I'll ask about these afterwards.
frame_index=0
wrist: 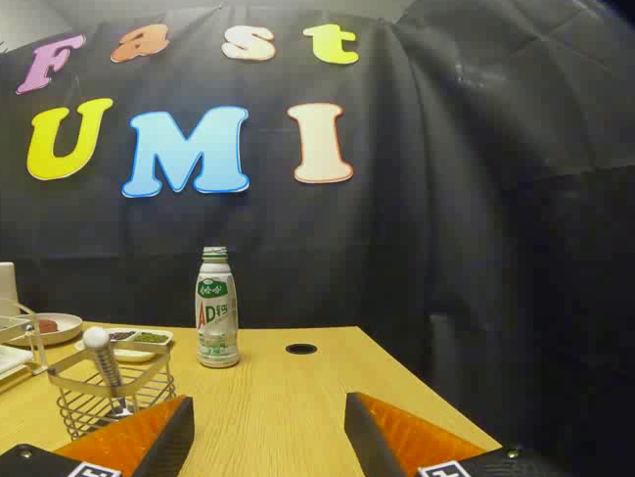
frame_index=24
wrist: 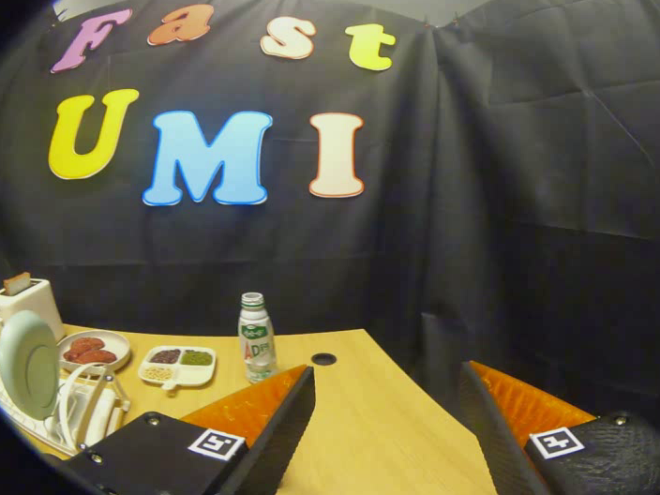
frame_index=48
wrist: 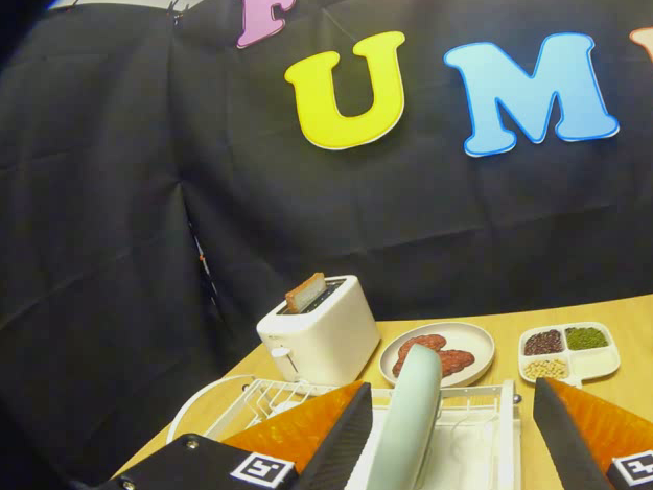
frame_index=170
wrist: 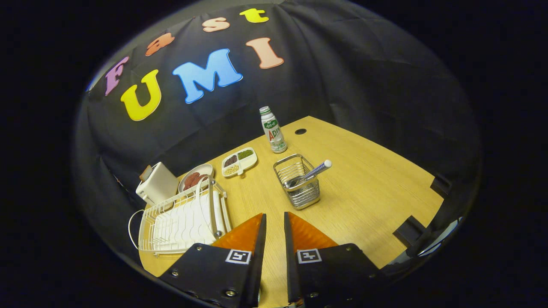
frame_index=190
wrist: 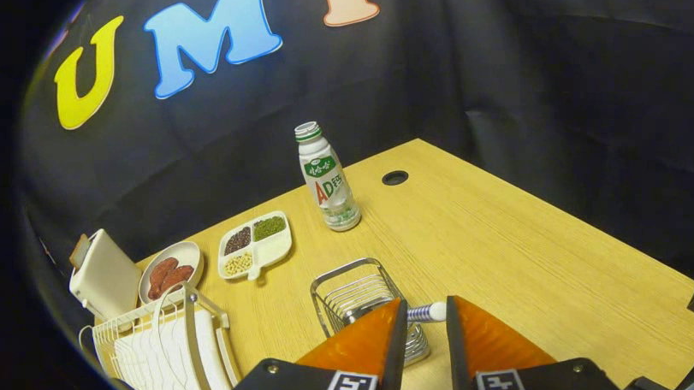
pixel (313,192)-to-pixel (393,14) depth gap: 256 mm.
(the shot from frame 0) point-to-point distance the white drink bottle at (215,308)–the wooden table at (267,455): 269 mm.
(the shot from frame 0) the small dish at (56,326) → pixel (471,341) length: 916 mm.
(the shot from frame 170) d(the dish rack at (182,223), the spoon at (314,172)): 445 mm.
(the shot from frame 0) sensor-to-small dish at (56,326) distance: 459 mm.
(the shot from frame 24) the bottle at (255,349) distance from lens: 475 mm.
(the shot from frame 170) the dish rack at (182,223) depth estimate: 334 mm.
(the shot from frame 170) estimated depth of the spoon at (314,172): 241 mm.
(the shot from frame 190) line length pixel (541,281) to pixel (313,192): 336 mm.
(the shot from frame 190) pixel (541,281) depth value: 230 mm.
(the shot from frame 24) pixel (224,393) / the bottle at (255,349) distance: 115 mm.
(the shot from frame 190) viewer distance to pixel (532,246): 279 mm.
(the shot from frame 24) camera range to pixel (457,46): 850 mm.
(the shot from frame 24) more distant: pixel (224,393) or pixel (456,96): Pixel (456,96).
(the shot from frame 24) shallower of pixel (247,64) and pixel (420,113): Pixel (247,64).
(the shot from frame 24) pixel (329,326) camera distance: 922 mm.
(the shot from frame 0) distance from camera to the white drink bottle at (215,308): 436 mm.
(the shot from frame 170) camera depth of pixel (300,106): 872 mm.
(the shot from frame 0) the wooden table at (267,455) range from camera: 210 mm.
